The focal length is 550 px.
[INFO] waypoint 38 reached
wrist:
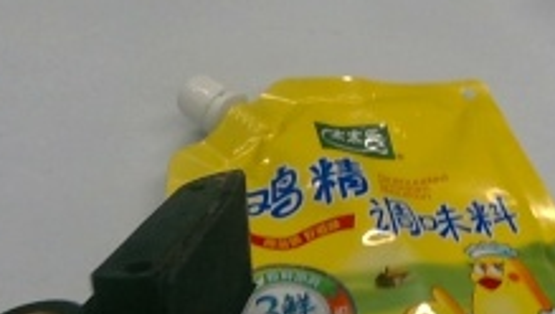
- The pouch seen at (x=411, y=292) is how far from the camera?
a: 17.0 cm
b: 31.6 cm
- a
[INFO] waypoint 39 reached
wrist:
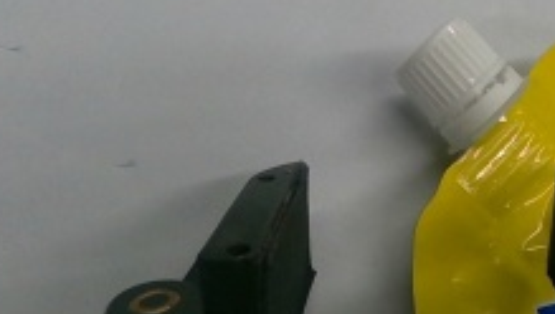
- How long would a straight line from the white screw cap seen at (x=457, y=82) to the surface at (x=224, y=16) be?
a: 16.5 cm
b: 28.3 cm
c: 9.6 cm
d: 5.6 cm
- d
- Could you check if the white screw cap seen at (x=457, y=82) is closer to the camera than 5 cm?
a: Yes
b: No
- b
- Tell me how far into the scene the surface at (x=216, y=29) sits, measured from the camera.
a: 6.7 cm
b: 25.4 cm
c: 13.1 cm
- c
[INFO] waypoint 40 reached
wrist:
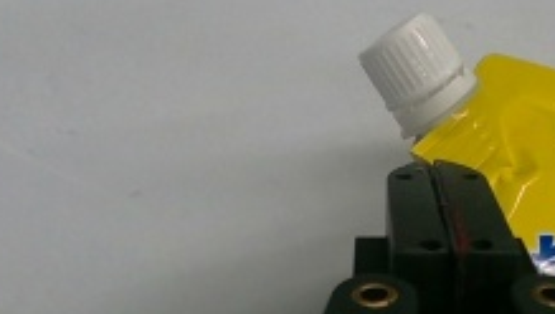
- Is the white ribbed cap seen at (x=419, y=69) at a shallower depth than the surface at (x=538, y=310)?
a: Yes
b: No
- b
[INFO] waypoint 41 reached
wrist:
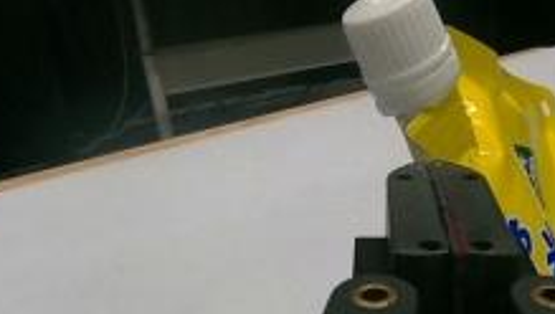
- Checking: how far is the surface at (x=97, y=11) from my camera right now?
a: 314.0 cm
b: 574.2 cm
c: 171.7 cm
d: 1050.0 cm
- c
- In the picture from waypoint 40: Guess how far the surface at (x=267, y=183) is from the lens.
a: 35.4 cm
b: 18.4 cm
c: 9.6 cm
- b
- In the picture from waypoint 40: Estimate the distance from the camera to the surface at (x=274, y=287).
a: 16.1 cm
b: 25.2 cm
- a
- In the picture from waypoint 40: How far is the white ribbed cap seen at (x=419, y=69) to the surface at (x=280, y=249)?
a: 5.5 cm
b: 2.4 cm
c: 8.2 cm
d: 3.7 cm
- c
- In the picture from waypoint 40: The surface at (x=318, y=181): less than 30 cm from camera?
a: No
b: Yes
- b
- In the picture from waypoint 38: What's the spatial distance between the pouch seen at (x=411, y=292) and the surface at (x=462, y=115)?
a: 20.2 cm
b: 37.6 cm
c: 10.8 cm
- c
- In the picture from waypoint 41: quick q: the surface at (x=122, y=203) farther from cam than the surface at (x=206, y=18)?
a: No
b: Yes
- a
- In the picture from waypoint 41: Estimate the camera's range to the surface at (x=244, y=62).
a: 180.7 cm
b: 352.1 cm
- a
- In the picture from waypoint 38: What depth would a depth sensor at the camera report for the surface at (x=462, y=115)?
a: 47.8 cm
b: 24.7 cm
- b
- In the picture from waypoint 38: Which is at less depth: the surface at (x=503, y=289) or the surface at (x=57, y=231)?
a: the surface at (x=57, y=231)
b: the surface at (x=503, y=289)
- b
